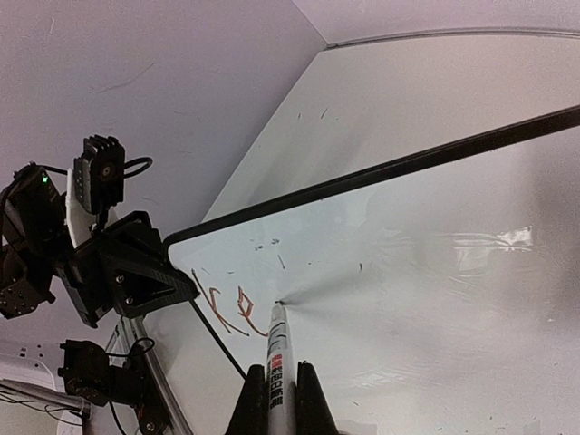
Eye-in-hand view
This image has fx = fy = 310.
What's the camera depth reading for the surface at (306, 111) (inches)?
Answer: 22 inches
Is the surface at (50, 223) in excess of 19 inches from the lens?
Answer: No
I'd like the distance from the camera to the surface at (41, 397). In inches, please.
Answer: 19 inches
